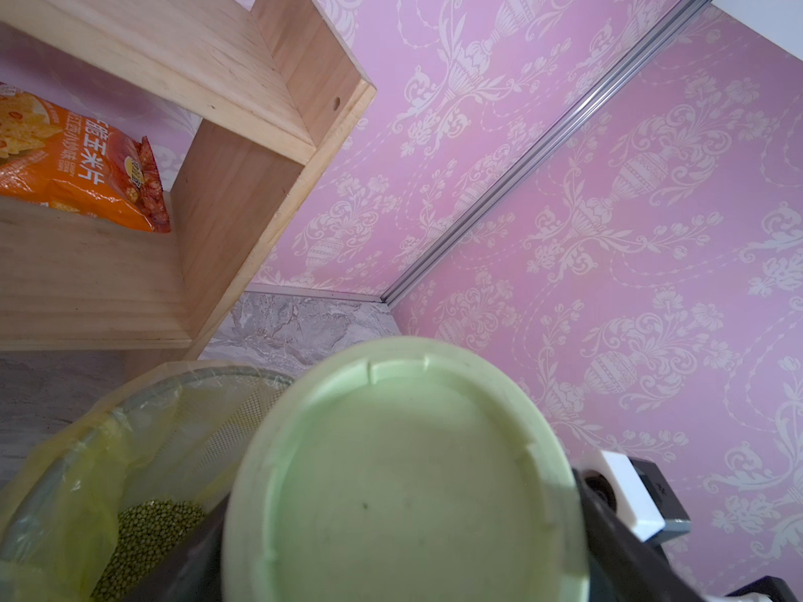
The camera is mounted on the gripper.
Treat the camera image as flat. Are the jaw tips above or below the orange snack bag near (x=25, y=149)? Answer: Below.
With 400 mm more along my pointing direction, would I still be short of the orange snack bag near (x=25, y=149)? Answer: No.
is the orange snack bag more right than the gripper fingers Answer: No.
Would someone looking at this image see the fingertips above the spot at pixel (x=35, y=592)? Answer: Yes.
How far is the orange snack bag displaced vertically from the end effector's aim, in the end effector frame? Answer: Up by 64 mm.
